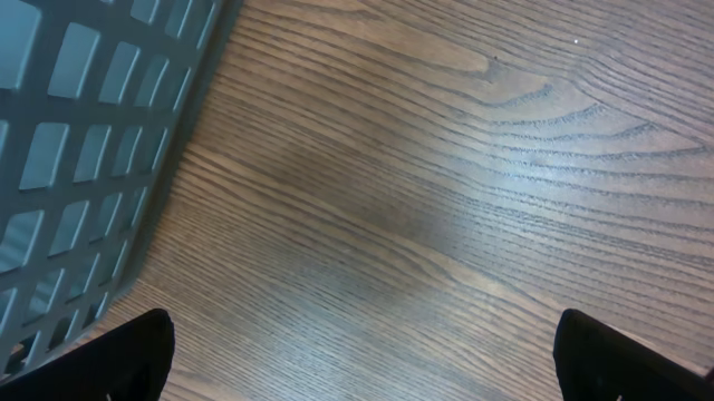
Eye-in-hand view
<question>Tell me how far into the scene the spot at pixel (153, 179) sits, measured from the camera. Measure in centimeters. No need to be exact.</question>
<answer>Looks like 22 cm.</answer>
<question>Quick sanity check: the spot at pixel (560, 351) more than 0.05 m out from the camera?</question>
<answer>yep</answer>
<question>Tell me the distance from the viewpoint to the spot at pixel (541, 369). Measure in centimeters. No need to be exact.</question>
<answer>24 cm, roughly.</answer>
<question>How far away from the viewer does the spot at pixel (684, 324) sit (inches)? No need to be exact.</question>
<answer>The camera is 9 in from the spot at pixel (684, 324).</answer>
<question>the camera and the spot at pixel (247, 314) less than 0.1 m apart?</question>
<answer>nope</answer>
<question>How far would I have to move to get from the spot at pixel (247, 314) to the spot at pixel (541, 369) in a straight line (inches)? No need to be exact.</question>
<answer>About 8 in, straight-line.</answer>
